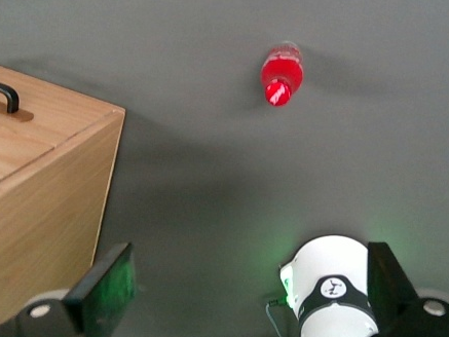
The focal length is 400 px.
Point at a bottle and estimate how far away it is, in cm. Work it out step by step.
Location: (283, 65)
Endpoints: (261, 73), (302, 73)
Size in pixels = 302 − 261 = 41 px
Physical size ≈ 5.0 cm
Distance from the camera = focal length × physical size ÷ size in pixels = 400 × 5.0 ÷ 41 = 48.8 cm
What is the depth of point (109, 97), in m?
0.623
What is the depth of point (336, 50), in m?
0.578
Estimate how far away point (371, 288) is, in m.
0.131
